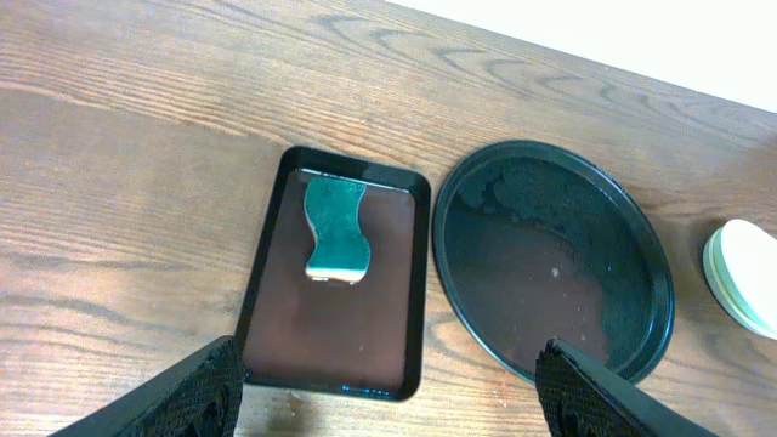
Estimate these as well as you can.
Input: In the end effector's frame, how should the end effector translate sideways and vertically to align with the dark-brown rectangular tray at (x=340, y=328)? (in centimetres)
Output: left 5.6 cm; down 22.6 cm
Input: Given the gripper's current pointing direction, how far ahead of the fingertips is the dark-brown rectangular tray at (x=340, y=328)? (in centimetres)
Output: 26.5 cm
